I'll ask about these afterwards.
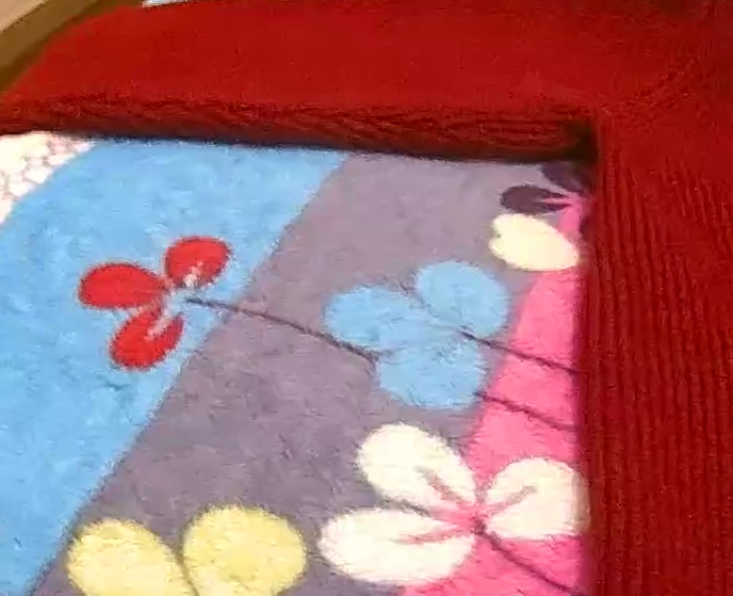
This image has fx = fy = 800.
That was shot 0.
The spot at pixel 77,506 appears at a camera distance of 22.4 cm.
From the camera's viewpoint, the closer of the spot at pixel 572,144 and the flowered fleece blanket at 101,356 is the flowered fleece blanket at 101,356.
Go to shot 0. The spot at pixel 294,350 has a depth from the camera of 27.5 cm.
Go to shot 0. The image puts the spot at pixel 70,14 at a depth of 143.8 cm.
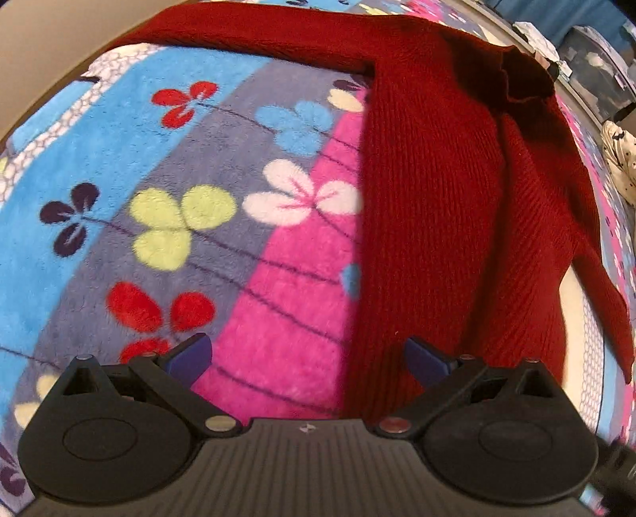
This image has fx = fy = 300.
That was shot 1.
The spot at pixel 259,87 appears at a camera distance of 23.5 cm.
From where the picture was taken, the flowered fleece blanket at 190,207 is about 17.6 cm away.
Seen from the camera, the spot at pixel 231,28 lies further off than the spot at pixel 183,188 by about 6.6 cm.
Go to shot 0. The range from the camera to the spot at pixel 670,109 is 38.9 cm.
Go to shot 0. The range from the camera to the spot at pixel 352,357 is 27.5 cm.
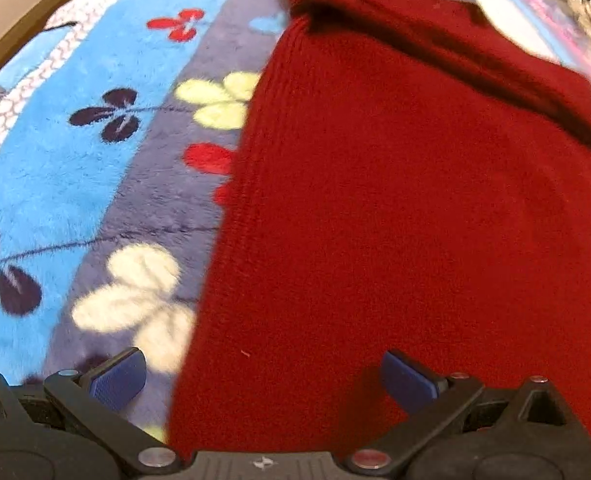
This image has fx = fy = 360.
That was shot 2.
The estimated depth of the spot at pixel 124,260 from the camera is 16.7 cm.
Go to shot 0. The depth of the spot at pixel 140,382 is 25.9 cm.
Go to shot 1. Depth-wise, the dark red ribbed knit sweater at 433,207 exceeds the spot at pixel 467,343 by 3.5 cm.
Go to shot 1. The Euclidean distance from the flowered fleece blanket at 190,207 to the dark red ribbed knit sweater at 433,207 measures 17.7 cm.
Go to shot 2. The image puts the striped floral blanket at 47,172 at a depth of 18.0 cm.
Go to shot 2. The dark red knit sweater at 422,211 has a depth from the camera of 20.8 cm.
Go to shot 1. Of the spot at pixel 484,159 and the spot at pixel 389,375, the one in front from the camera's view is the spot at pixel 389,375.
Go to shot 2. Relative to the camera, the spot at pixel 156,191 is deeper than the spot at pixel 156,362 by 3.9 cm.
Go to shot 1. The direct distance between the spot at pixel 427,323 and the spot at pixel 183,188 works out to 18.3 cm.
